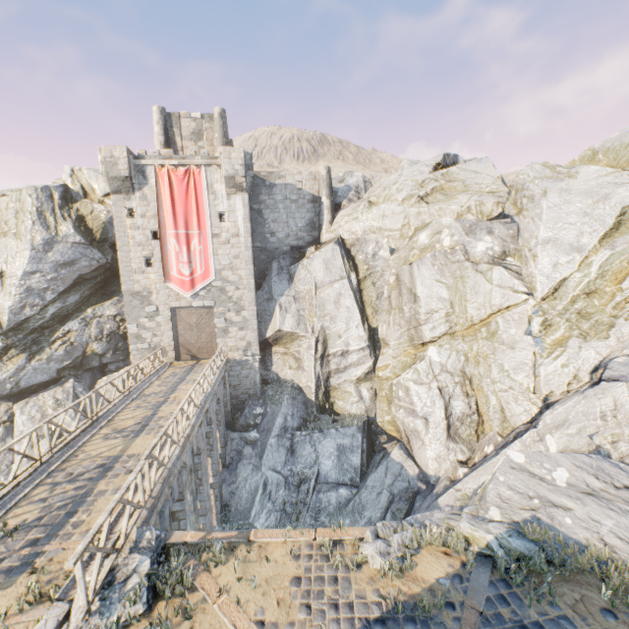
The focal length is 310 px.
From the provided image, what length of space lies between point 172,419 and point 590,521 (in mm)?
11099

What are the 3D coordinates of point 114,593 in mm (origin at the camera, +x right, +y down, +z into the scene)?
(-3597, 5011, 5656)

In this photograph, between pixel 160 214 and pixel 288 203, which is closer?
pixel 160 214

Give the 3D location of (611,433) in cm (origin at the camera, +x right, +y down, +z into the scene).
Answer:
(888, 357, 939)

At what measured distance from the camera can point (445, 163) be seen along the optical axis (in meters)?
27.5

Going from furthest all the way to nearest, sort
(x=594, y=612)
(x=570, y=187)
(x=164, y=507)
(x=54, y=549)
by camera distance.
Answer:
1. (x=570, y=187)
2. (x=164, y=507)
3. (x=54, y=549)
4. (x=594, y=612)

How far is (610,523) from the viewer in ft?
21.4

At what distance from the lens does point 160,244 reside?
21.8 m

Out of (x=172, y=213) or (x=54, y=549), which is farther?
(x=172, y=213)

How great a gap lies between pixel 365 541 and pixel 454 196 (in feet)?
73.1

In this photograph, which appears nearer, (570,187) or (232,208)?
(570,187)

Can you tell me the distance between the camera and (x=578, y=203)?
49.7 feet

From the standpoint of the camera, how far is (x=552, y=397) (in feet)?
42.6

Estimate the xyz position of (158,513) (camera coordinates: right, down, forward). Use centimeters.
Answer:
(-423, 541, 855)

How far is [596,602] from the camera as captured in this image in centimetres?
532

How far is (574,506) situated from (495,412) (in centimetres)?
820

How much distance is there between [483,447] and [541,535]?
28.9ft

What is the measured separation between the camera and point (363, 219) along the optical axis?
24.4 meters

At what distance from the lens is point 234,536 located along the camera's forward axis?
702cm

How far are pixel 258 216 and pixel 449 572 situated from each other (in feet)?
80.3

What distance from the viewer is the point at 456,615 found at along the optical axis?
17.2 feet

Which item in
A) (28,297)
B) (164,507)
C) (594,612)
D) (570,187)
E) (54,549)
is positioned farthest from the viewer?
(28,297)

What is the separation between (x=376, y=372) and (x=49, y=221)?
970 inches
